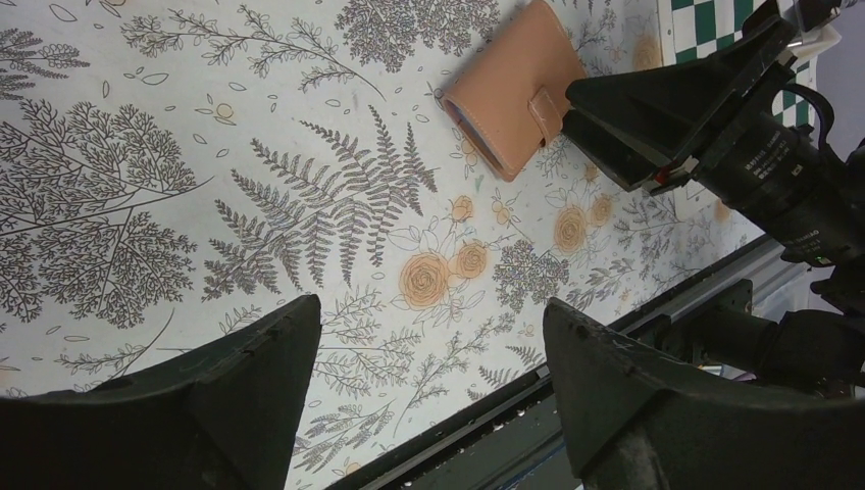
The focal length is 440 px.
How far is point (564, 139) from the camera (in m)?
0.356
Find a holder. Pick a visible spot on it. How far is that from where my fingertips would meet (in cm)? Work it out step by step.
Where the fingertips would meet: pixel (428, 305), depth ~ 14.9 cm
Holder: pixel (511, 86), depth ~ 29.2 cm
Forward = object depth - fingertip depth = 29.2 - 14.9 = 14.3 cm
Right of the fingertips ~ 5.3 cm
Down from the fingertips ~ -12.8 cm
Straight-line distance = sqrt(forward**2 + right**2 + down**2) = sqrt(14.3**2 + 5.3**2 + (-12.8)**2) = 19.9 cm
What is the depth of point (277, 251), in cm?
24.9
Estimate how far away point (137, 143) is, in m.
0.207
